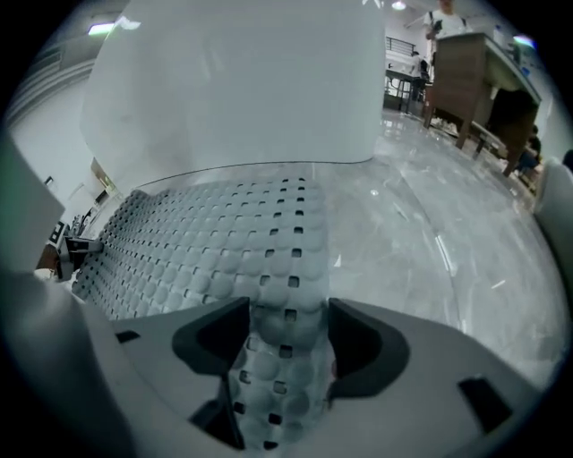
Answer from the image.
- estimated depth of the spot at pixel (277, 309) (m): 0.097
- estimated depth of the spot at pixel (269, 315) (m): 0.096
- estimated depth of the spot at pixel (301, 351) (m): 0.088
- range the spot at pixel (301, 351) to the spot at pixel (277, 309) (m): 0.041
